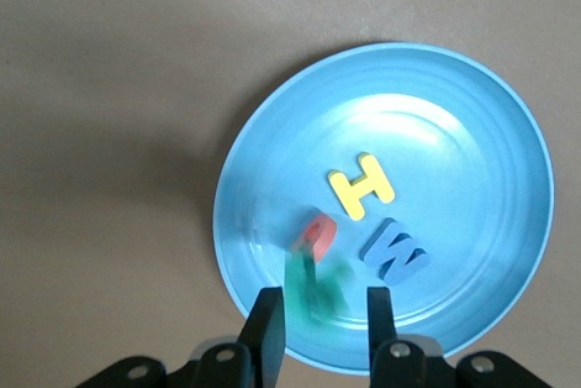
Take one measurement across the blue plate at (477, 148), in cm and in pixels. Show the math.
Real size ≈ 19.5 cm
Edges: (213, 245), (551, 167)
Apparent size = sqrt((551 - 213)^2 + (245 - 167)^2) = 347 px
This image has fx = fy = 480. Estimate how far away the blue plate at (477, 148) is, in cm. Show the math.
Distance from the camera = focal length * real size / apparent size = 480 * 19.5 / 347 = 27.0 cm
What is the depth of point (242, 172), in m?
0.25
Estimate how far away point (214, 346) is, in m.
0.12
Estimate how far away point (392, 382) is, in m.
0.10
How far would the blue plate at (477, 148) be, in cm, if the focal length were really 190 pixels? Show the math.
Distance from the camera = focal length * real size / apparent size = 190 * 19.5 / 347 = 10.7 cm
